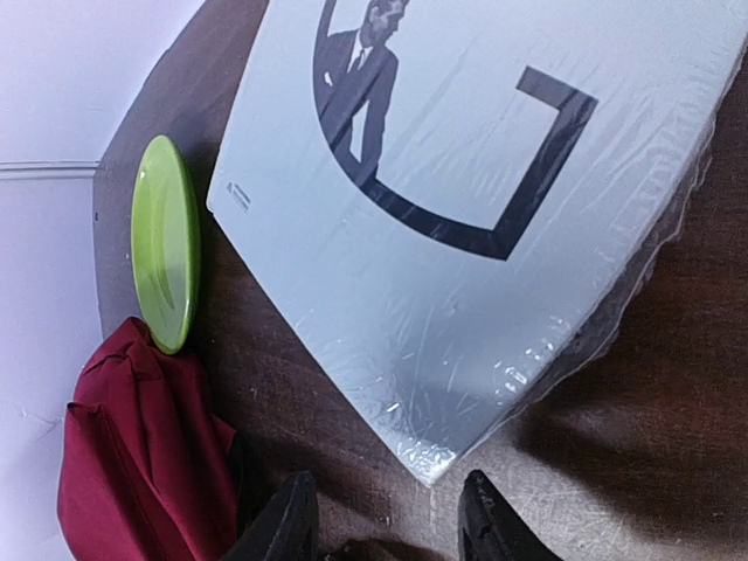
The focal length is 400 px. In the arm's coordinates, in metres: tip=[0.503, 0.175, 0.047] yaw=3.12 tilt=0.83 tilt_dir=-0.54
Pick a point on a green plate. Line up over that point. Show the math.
Green plate: pixel (165, 209)
Spot straight below the gripper: (416, 472)
Offset right in the image ~ -0.224 m
Offset up in the image ~ 0.101 m
Image right, in the arm's axes = (cos(yaw), sin(yaw)) = (cos(3.12), sin(3.12)) = (-1.000, 0.022)
Image up, in the arm's axes = (-sin(yaw), cos(yaw)) = (-0.022, -1.000)
Move = offset right * image right + offset up * image up = -0.224 * (-1.000, 0.022) + 0.101 * (-0.022, -1.000) = (0.222, -0.106) m
Goal = tip + move = (0.503, 0.175) + (0.222, -0.106) = (0.725, 0.069) m
Length of the move = sqrt(0.222**2 + (-0.106)**2) = 0.246 m
Lined up already (within 0.02 m)? 0.246 >= 0.02, so no
